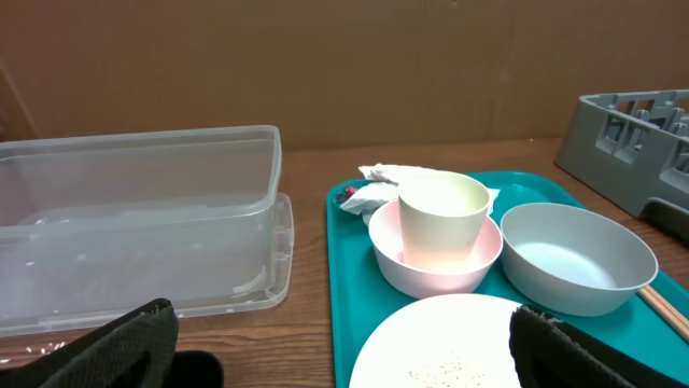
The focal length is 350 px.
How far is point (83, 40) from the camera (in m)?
0.503
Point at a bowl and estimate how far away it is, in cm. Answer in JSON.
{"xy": [579, 263], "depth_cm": 34.2}
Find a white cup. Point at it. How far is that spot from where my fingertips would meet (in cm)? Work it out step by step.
Where the fingertips would meet: pixel (343, 319), depth ≈ 9.5 cm
White cup: pixel (444, 197), depth ≈ 32.5 cm
Forward = object depth - fingertip depth = 32.5 - 9.5 = 23.0 cm
Right of the fingertips ≈ 9.1 cm
Down from the fingertips ≈ -3.2 cm
Total distance = √(forward² + right² + down²) = √(23.0² + 9.1² + (-3.2)²) = 24.9 cm
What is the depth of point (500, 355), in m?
0.257
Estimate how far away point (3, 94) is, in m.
0.532
